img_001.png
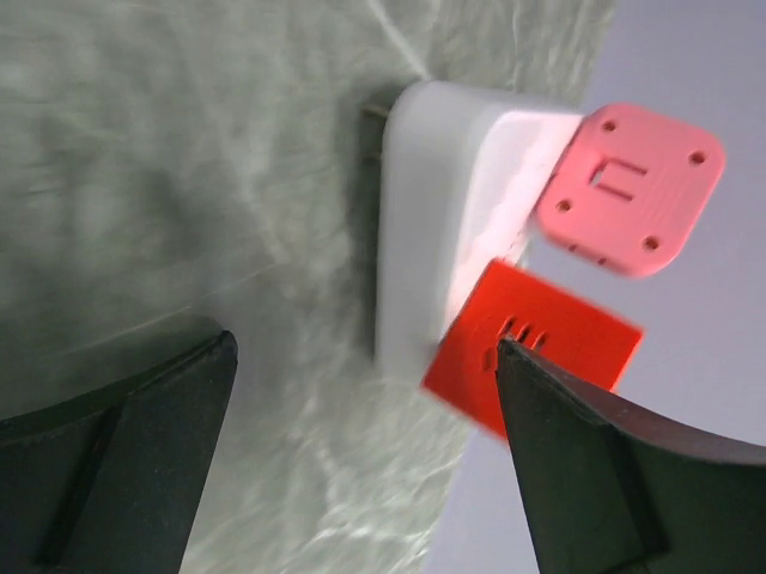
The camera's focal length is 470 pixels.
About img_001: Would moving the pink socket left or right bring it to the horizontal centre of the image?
Left.
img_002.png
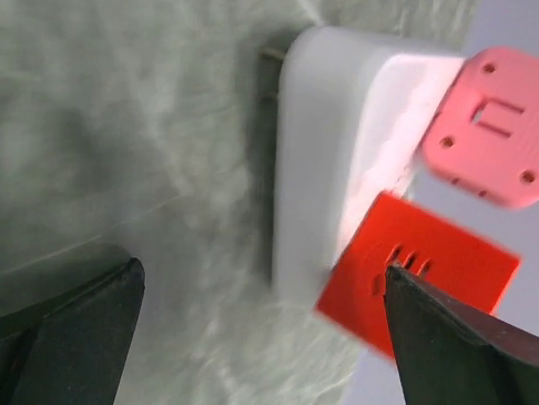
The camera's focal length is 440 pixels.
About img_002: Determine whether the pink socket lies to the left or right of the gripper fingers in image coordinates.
Right.
